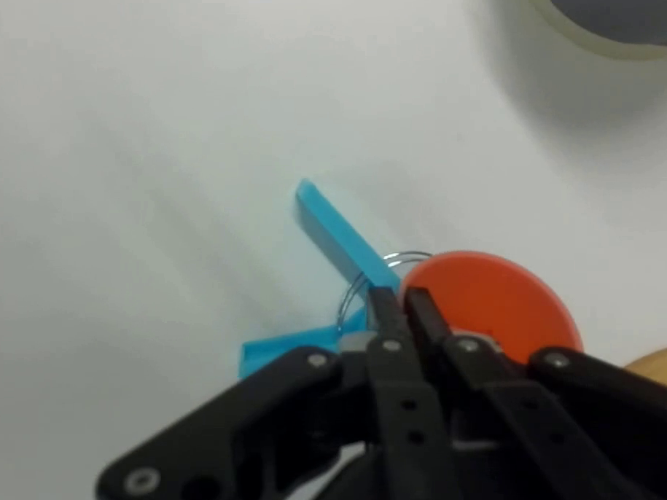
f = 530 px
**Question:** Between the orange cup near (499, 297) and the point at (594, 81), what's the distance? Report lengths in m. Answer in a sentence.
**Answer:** As the crow flies, the orange cup near (499, 297) to the point at (594, 81) is 0.117 m.

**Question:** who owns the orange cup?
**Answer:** Can't tell from the photo.

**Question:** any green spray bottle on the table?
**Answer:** No, there's no green spray bottle in view.

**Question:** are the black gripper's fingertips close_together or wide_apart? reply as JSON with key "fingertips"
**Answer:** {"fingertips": "close_together"}

